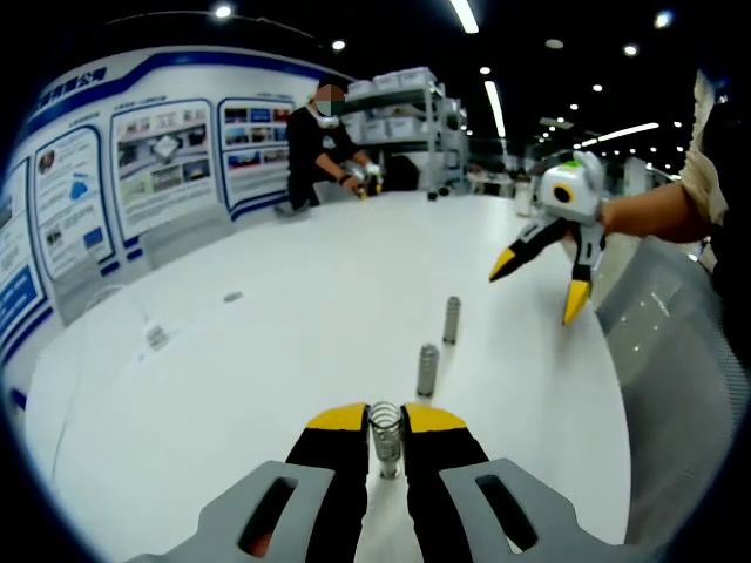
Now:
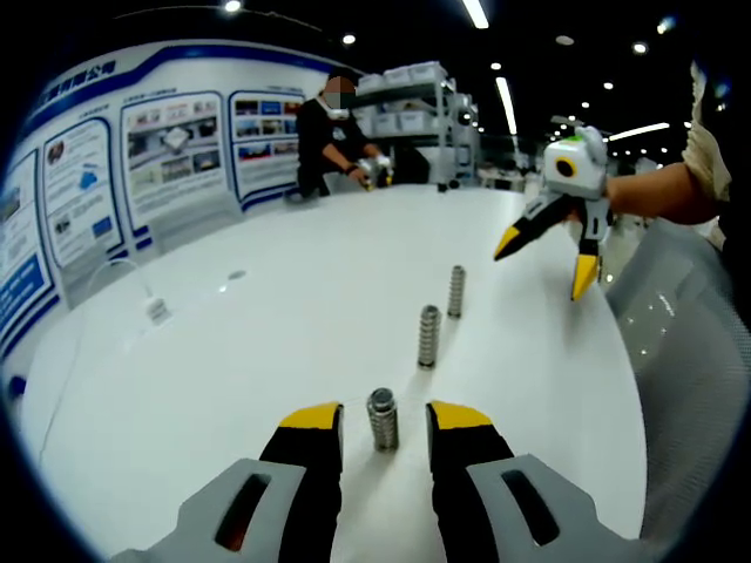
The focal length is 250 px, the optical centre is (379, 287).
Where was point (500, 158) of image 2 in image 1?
[489, 161]
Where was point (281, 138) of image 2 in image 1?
[270, 146]
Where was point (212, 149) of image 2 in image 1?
[202, 158]
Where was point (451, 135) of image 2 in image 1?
[440, 140]
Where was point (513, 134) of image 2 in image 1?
[501, 137]
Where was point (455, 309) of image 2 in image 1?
[451, 335]
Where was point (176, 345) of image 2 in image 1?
[179, 373]
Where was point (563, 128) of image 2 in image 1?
[552, 130]
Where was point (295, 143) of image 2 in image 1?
[284, 151]
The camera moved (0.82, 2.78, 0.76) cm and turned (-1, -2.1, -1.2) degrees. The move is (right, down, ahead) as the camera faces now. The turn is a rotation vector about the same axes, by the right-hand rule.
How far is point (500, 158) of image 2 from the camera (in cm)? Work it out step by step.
Same point in image 1: (489, 161)
Lens distortion: too large to triangulate
Depth by eye ≈ 443.1 cm
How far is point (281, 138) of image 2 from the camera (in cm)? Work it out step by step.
Same point in image 1: (270, 146)
Lens distortion: too large to triangulate
Depth by eye ≈ 203.6 cm
